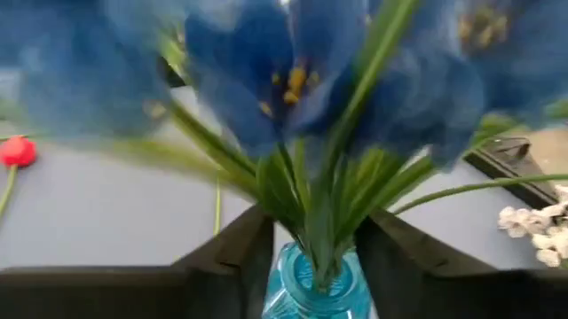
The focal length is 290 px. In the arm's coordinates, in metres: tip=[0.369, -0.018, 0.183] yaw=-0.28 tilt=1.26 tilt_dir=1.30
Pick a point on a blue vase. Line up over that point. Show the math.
Blue vase: at (293, 301)
Where the gripper would land: (311, 290)
Gap right in the picture ≈ -0.010 m
Gap up in the picture ≈ -0.003 m
Picture right, in the arm's axes = (cos(yaw), sin(yaw)) = (cos(-0.28), sin(-0.28)) = (0.961, -0.276)
Picture up, in the arm's axes = (-sin(yaw), cos(yaw)) = (0.276, 0.961)
Move = gap right × picture right + gap up × picture up = -0.010 × (0.961, -0.276) + (-0.003) × (0.276, 0.961) = (-0.010, 0.000) m
Target = tip + move = (0.369, -0.018) + (-0.010, 0.000) = (0.359, -0.018) m
Length of the move = √((-0.010)² + 0.000²) = 0.010 m
Lined up before moving (within 0.02 m)? 0.010 < 0.02, so yes
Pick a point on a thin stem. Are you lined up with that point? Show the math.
Thin stem: at (501, 182)
Where the gripper would land: (311, 290)
Gap right in the picture ≈ 0.272 m
Gap up in the picture ≈ 0.208 m
Picture right, in the arm's axes = (cos(yaw), sin(yaw)) = (cos(-0.28), sin(-0.28)) = (0.961, -0.276)
Picture up, in the arm's axes = (-sin(yaw), cos(yaw)) = (0.276, 0.961)
Move = gap right × picture right + gap up × picture up = 0.272 × (0.961, -0.276) + 0.208 × (0.276, 0.961) = (0.319, 0.125) m
Target = tip + move = (0.369, -0.018) + (0.319, 0.125) = (0.688, 0.107) m
Length of the move = √(0.319² + 0.125²) = 0.343 m
Lined up (within 0.02 m)? 0.343 ≥ 0.02, so no
